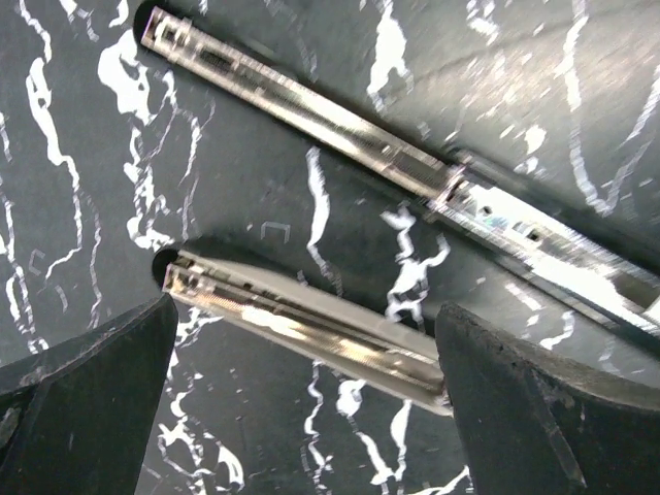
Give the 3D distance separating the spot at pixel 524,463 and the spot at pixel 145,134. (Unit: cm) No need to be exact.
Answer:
Approximately 21cm.
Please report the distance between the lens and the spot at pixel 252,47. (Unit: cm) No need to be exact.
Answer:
Around 19cm.
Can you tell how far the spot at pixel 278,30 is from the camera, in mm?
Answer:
191mm or so.
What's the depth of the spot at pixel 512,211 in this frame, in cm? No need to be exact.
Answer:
16cm, roughly.
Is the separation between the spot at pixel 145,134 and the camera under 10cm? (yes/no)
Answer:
no
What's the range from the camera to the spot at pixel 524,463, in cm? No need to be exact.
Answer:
Approximately 9cm.
